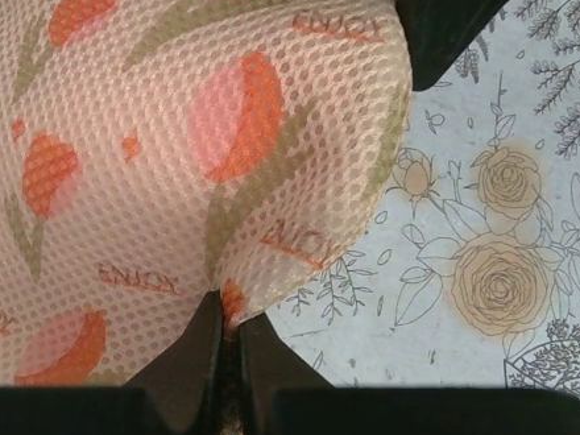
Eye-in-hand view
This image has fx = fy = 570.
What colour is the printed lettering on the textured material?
The lettering is orange.
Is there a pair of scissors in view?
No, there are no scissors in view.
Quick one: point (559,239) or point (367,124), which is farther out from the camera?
Checking point (367,124) against point (559,239), the farther from the camera turns out to be point (559,239).
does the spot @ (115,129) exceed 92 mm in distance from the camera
yes
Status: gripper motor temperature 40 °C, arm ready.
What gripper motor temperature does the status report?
40 °C
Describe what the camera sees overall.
A soft, dimpled, pale peach material printed with tulip-like flowers and the word ENJOY fills much of the view, and it is gathered between dark gripper fingers at the bottom. Behind it is a light surface with line-drawn roses and leaves.
